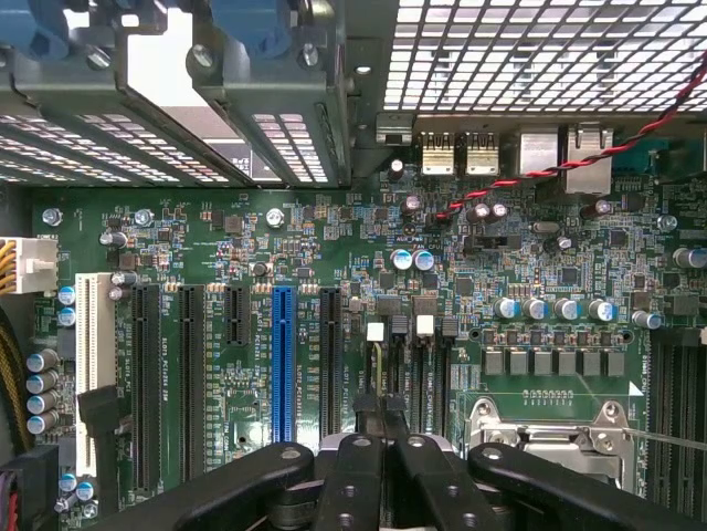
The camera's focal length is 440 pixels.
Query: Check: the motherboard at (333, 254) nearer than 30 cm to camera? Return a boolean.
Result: True
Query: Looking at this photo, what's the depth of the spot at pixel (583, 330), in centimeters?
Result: About 18.8 cm.
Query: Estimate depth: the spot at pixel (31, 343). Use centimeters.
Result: About 19.1 cm.
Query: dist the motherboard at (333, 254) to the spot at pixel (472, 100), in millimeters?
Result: About 84 mm.
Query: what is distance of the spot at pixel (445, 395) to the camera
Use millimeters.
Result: About 188 mm.
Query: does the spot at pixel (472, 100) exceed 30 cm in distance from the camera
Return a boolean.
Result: False
